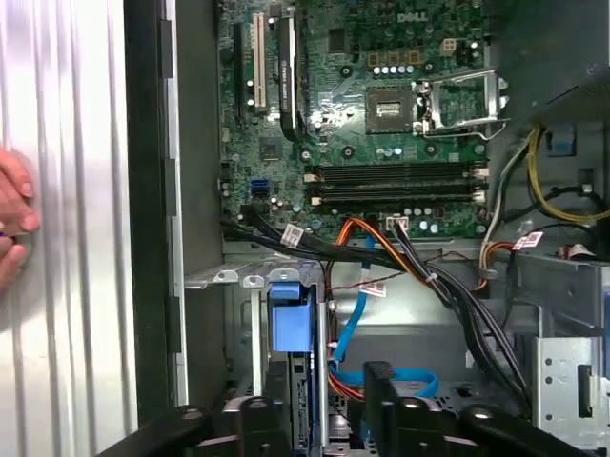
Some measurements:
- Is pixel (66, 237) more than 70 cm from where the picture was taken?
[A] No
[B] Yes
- [A]
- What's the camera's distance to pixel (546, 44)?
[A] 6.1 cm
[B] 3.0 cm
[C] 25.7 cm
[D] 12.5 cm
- [C]
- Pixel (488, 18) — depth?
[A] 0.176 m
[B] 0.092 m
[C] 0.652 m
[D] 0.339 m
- [D]
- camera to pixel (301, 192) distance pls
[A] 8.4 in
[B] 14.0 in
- [B]
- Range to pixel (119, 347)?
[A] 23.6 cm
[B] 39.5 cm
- [B]
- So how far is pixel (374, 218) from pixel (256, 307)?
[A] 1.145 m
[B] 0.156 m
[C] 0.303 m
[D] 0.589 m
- [B]
